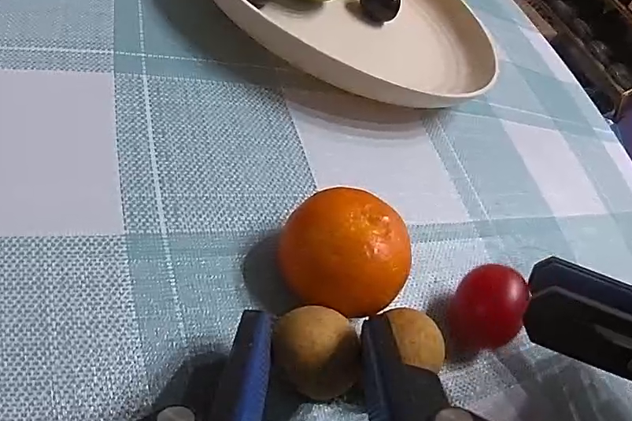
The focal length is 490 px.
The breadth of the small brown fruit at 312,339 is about 2.2 centimetres.
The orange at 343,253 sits 13.6 centimetres from the camera.
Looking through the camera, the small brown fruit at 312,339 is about 12.2 centimetres away.
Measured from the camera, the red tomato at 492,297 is 15.3 centimetres away.
